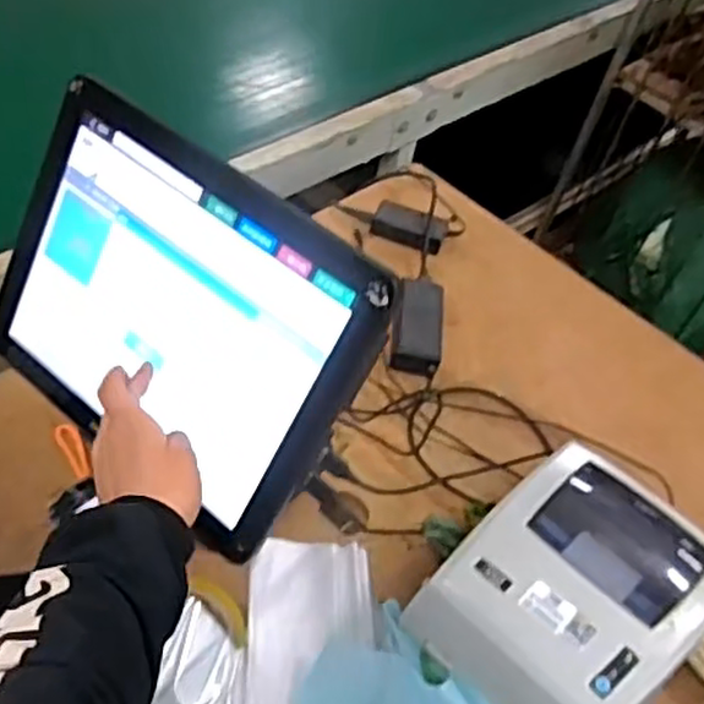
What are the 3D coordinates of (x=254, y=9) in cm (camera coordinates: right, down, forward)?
(-26.5, -86.9, 225.2)

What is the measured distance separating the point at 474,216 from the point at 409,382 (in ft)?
1.007

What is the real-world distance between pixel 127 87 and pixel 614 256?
1.190 metres

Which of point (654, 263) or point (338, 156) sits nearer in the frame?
point (338, 156)

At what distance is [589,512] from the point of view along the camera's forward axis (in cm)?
78.1

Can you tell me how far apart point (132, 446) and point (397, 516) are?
381 millimetres

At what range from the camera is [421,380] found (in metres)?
1.016

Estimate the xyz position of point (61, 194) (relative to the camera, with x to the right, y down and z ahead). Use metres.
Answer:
(-0.255, -0.136, 0.731)

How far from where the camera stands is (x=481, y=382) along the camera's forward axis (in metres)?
1.053

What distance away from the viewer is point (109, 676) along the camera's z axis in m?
0.438

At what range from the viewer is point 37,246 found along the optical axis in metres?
0.754

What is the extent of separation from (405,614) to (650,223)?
1342mm

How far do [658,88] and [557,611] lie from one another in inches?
50.62

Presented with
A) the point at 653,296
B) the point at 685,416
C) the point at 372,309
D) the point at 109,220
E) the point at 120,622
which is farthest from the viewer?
the point at 653,296

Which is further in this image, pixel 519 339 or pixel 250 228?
pixel 519 339

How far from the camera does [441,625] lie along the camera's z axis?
2.352 ft

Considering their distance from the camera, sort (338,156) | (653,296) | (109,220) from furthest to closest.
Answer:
(653,296), (338,156), (109,220)

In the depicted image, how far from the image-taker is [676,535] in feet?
2.478

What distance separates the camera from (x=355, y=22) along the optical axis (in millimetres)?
2422

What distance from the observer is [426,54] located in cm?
248.9

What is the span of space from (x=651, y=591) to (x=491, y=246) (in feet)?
1.824

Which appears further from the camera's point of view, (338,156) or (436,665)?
(338,156)

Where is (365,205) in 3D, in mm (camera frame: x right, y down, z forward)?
(11, -198, 1205)
